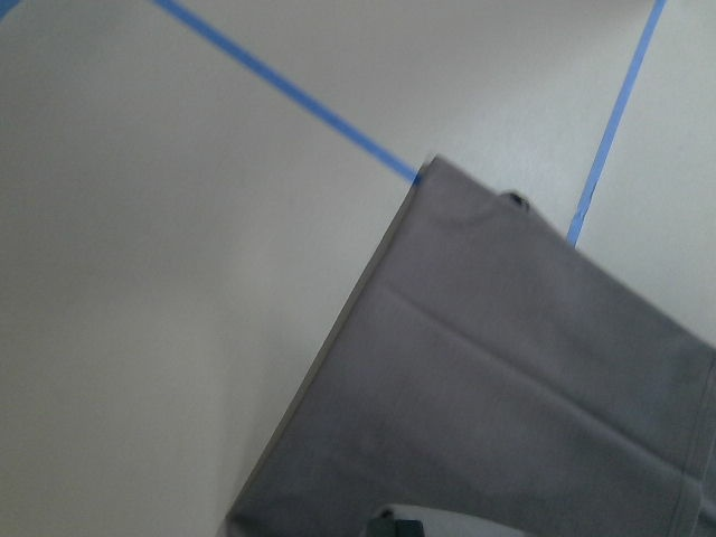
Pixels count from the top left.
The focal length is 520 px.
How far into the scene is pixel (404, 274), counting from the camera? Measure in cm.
35.7 cm.

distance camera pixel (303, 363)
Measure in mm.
About 323 mm.

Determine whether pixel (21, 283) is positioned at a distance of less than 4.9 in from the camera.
No.

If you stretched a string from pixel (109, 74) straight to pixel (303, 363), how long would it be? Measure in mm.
roughly 214 mm

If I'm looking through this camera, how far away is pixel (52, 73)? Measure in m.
Its depth is about 0.308 m.

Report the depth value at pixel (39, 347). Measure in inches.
The depth is 10.9 in.

